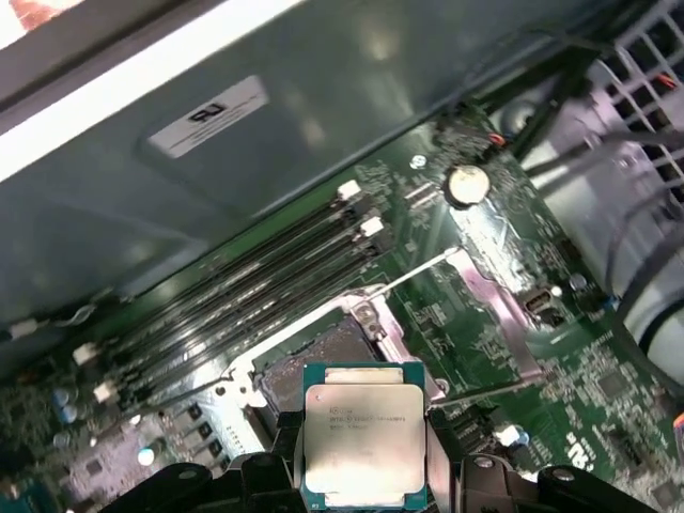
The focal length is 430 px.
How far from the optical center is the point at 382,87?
155mm

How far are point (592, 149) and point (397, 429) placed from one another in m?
0.188

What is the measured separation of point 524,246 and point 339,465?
14.0 cm

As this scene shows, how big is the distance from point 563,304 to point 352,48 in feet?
0.546

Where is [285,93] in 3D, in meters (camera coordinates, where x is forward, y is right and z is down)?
(0.118, -0.015, -0.047)

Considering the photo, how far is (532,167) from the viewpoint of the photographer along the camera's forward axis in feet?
0.759

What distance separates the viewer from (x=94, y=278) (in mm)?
170

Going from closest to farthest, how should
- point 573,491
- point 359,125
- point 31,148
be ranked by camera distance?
point 31,148, point 573,491, point 359,125

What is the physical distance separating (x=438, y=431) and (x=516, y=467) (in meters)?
0.104

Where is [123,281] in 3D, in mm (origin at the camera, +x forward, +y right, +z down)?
(194, -100, 10)

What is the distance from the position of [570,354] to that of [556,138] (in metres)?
0.118

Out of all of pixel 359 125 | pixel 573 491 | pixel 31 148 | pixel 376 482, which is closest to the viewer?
pixel 31 148

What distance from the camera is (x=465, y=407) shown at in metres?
0.210

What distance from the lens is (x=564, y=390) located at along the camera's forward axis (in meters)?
0.210

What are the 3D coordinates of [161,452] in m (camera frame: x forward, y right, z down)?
(0.210, -0.089, 0.096)

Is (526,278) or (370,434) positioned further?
(526,278)

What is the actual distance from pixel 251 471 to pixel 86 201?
0.270ft

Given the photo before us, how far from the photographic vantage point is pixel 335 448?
0.493 feet

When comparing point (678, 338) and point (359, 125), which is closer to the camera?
point (359, 125)

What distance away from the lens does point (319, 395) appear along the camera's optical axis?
0.499 ft

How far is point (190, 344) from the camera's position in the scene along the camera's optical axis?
213mm

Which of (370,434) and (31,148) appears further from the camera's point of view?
(370,434)

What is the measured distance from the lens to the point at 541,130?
0.227 metres
